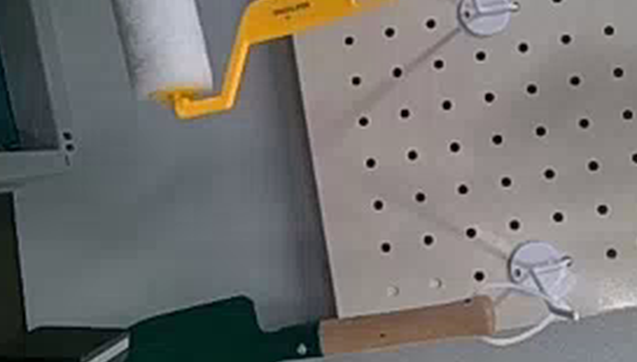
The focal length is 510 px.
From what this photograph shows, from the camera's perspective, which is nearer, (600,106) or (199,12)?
(600,106)

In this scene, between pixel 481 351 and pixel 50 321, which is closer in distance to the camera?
pixel 481 351

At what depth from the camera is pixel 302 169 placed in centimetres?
38.8

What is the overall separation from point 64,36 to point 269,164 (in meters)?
0.21

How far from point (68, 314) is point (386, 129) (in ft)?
0.97

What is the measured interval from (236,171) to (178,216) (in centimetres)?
5.8

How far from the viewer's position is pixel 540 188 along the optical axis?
12.62 inches

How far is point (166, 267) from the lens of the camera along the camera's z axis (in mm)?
411

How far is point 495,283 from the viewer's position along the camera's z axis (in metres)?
0.33

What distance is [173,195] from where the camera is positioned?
410 mm

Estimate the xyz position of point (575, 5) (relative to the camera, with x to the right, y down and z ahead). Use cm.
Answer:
(17.2, -11.8, 31.6)

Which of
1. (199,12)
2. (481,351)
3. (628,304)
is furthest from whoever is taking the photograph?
(199,12)

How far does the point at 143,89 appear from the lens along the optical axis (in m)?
0.27

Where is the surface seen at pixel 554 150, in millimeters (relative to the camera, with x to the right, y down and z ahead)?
(156, -20, 319)

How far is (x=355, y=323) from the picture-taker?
27.4 cm

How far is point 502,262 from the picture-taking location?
0.33 meters

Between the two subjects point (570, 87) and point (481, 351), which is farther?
point (481, 351)

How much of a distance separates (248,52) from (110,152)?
5.40 inches

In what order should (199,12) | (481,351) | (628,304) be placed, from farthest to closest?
(199,12), (481,351), (628,304)

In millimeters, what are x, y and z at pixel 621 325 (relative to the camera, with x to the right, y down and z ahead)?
(211, 101, 335)

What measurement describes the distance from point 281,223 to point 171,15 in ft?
0.58

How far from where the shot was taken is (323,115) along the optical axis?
35.3 cm
